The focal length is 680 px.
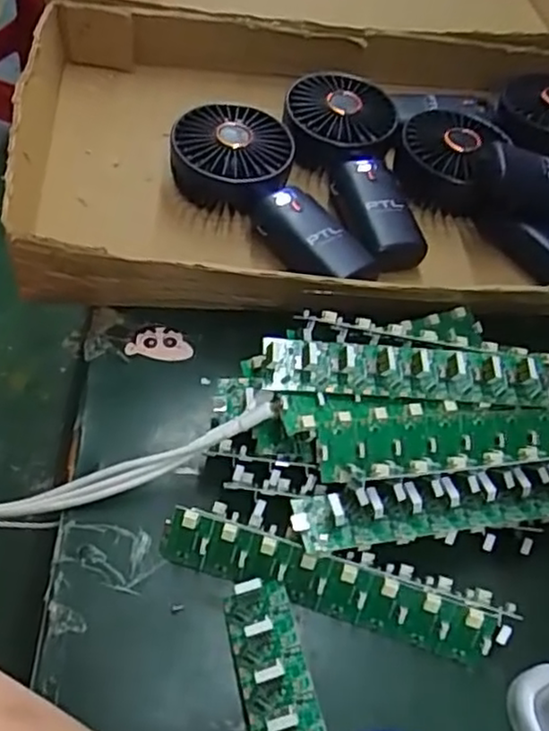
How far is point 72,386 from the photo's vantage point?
1.230 m

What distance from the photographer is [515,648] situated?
34.0cm

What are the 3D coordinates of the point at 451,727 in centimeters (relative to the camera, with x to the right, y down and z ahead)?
(7.9, 16.1, 31.3)

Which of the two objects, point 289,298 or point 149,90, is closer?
point 289,298

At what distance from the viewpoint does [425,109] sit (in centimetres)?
54.6

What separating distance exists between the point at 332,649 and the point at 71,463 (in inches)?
6.45

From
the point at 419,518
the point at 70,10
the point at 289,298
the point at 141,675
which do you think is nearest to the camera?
the point at 141,675

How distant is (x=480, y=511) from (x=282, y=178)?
0.885ft

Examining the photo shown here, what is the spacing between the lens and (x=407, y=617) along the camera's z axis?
0.325 m

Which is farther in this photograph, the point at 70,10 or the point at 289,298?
the point at 70,10

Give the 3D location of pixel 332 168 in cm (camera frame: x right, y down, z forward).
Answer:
(4.3, -14.7, 50.7)

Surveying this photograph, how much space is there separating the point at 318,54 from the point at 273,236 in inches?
8.75

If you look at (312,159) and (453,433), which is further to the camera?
(312,159)

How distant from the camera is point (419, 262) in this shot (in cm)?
47.8

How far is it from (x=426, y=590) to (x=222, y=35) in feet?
1.554

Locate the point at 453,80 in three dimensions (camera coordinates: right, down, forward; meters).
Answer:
(0.163, -0.259, 0.618)

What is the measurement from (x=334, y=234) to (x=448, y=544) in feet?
0.681

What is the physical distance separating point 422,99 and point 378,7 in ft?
1.101

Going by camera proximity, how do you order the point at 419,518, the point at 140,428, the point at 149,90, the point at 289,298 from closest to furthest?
the point at 419,518
the point at 140,428
the point at 289,298
the point at 149,90

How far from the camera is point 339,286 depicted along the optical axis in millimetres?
405

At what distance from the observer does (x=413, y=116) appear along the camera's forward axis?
21.45 inches

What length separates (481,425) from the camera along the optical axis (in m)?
0.367

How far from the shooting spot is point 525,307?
45.2 cm
